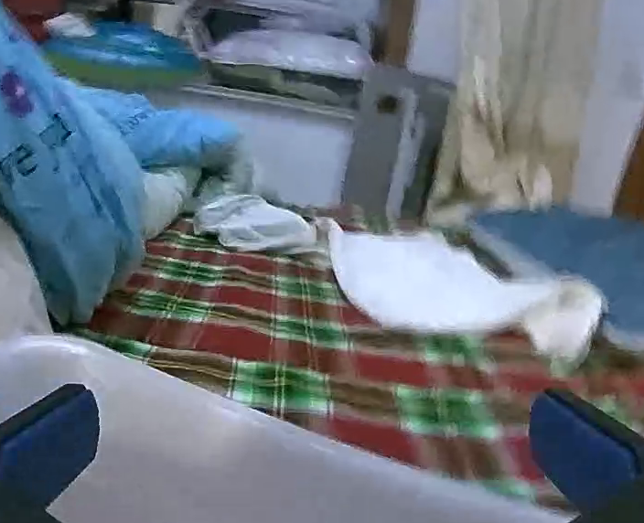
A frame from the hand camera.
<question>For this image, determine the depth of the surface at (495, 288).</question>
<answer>95.5 cm</answer>
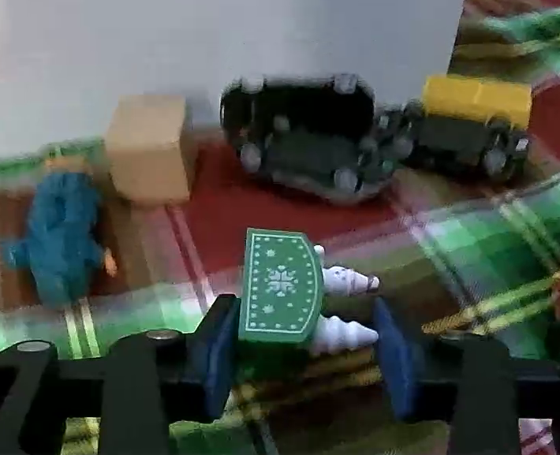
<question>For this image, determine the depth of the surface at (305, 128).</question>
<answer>23.9 cm</answer>
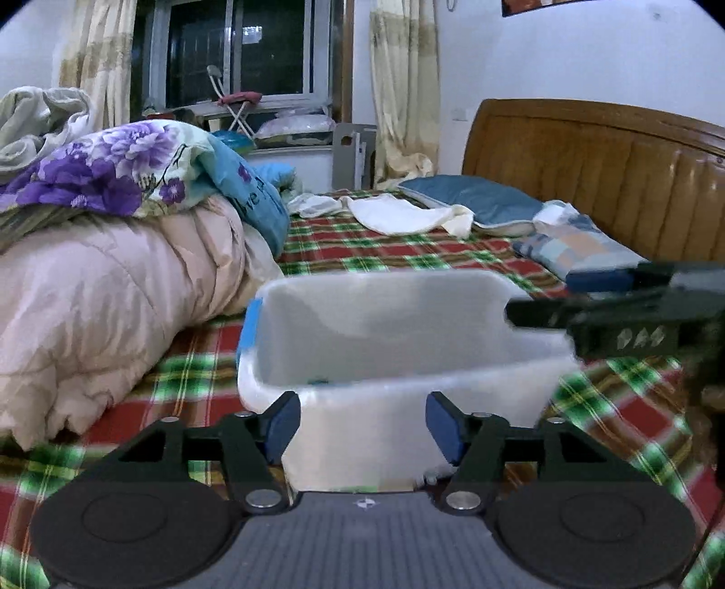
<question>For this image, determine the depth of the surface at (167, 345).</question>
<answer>42.7 cm</answer>
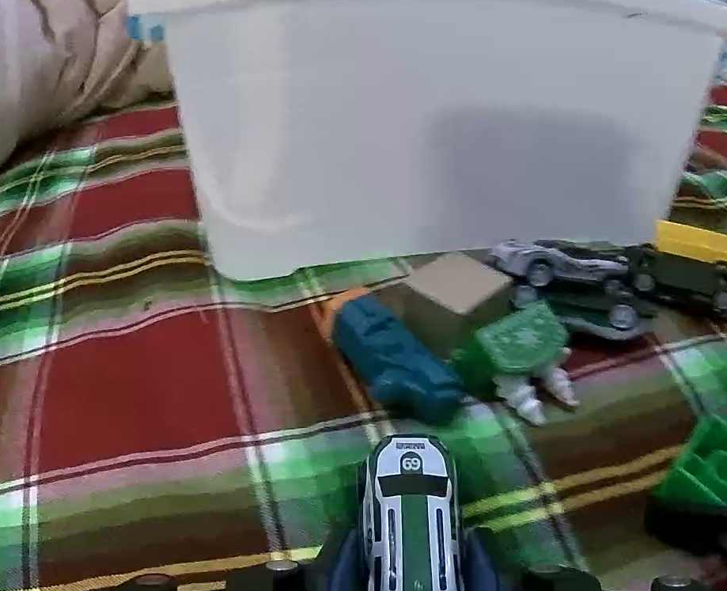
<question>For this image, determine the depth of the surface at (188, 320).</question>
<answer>23.9 cm</answer>
